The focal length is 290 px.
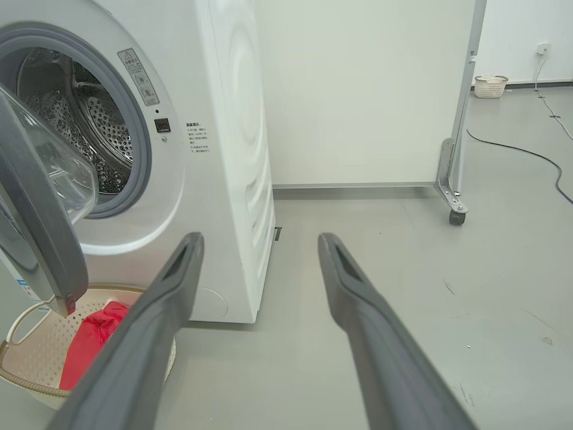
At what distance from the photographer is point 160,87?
0.403 metres

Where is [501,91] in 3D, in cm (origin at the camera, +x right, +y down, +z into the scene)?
(154.2, -89.1, 232.3)

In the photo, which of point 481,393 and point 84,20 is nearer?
point 84,20

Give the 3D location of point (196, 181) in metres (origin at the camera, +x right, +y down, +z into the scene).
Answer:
(-0.143, -0.053, 0.456)

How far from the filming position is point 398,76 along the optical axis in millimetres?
918

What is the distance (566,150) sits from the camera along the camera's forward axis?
1347 mm

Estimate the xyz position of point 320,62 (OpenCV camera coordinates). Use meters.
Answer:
(0.096, -0.448, 0.913)

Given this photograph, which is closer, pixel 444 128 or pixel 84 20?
pixel 84 20

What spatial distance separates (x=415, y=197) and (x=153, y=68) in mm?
975

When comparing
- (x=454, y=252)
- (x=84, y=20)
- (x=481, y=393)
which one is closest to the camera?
(x=84, y=20)

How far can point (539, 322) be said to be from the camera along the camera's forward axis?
1.978 feet

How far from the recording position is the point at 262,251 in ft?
2.319

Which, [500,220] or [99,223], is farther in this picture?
[500,220]

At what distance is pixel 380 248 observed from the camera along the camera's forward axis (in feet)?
2.840

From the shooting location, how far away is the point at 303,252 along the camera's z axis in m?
0.877

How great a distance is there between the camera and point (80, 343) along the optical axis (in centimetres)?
47.6

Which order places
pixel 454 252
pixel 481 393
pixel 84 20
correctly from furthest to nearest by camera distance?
pixel 454 252 → pixel 481 393 → pixel 84 20

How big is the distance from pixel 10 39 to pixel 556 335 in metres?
1.019

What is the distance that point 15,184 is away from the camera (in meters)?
0.224

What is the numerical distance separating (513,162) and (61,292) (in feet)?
5.134

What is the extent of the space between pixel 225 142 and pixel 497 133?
1.698 metres

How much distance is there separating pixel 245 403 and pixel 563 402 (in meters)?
0.510

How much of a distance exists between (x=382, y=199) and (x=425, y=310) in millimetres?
541
